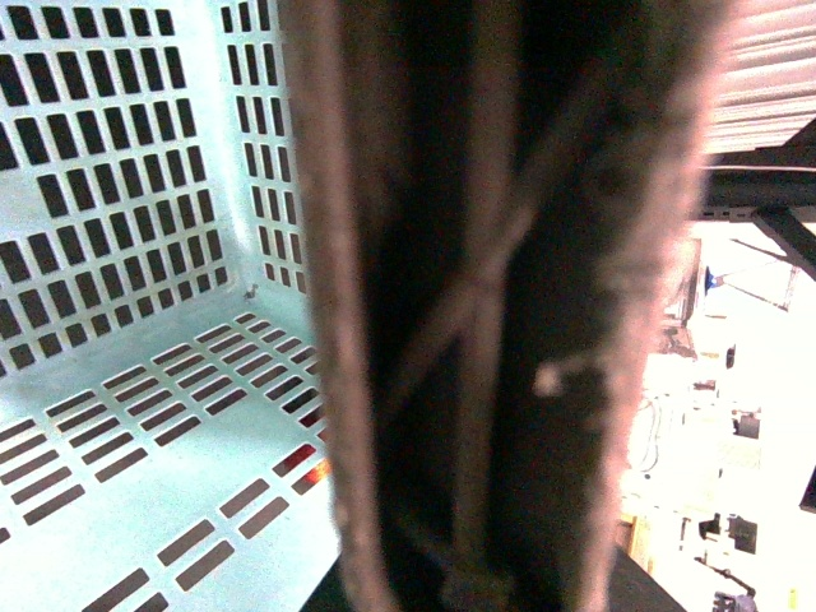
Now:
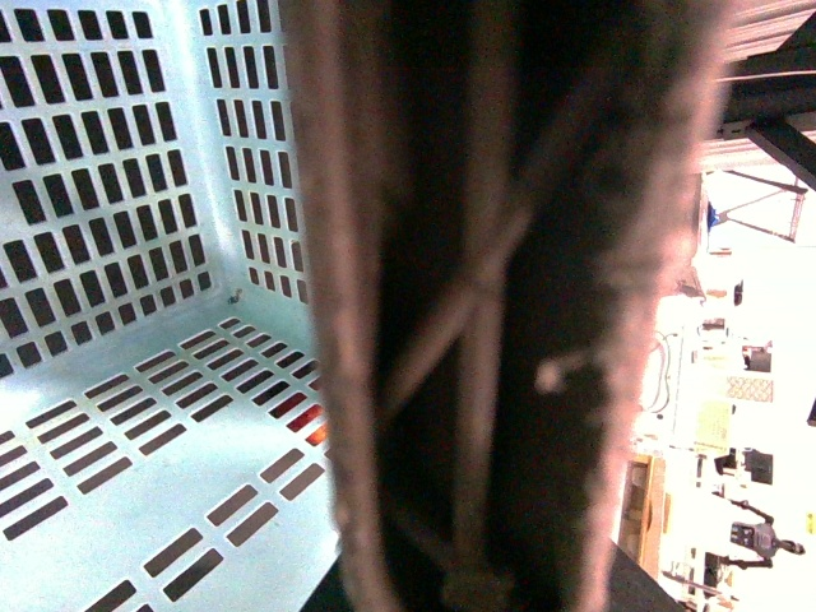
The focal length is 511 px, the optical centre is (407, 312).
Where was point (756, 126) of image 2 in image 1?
[760, 213]
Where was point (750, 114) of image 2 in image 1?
[755, 200]
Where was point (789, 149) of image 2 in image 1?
[789, 236]
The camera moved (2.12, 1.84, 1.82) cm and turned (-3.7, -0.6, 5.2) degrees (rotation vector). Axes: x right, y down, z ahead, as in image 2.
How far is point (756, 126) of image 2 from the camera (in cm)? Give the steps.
In image 1: (760, 213)
Lens distortion: small
With the camera's turn undone = (760, 213) rotated by (3.7, 0.6, -5.2) degrees = (762, 145)
Shift in y = 145 - 126 = 19 px
Pixels from centre = 145 - 312 = -167 px
Depth = (focal length * move down - pixels from centre * move ahead) / shift = (511 * 1.84 - (-167) * 1.82) / 19 = (940.24 - (-303.94)) / 19 = 1244.18 / 19 = 65.5 cm
